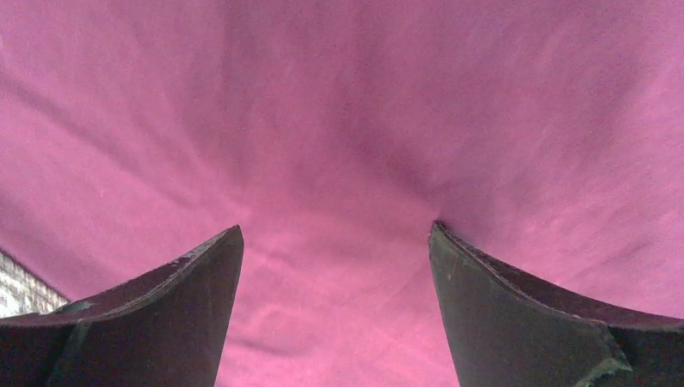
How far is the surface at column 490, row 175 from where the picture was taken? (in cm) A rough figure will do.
Its depth is about 13 centimeters.

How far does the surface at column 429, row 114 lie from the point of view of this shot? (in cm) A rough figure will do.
Looks like 13 centimeters.

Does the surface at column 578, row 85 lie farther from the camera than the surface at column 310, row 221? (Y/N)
N.

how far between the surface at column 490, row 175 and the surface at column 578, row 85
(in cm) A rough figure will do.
About 4 centimeters apart.

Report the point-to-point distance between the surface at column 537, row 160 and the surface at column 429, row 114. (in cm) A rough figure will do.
Close to 4 centimeters.

